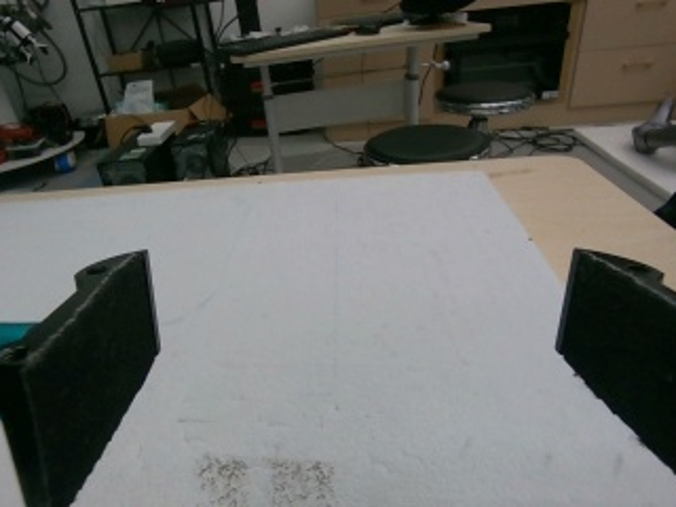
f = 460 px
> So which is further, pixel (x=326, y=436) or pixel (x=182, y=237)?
pixel (x=182, y=237)
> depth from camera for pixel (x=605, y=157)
about 2.14 m
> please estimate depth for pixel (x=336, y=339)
about 0.22 m
